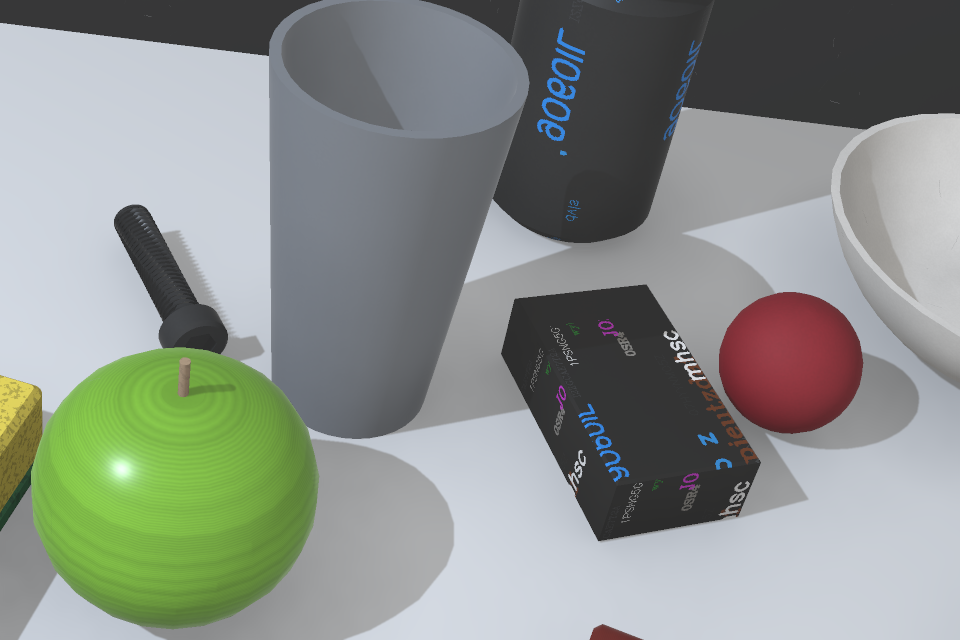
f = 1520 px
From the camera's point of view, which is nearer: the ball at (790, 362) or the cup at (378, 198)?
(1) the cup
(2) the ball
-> 1
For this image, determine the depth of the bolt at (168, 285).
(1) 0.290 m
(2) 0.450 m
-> 2
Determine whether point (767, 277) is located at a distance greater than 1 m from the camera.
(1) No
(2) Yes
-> 1
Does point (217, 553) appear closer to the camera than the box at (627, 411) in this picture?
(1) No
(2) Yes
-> 2
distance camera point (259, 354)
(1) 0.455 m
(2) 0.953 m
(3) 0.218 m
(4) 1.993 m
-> 1
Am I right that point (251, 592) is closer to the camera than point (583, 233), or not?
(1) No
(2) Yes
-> 2
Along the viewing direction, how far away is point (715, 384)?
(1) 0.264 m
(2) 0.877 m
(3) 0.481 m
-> 3
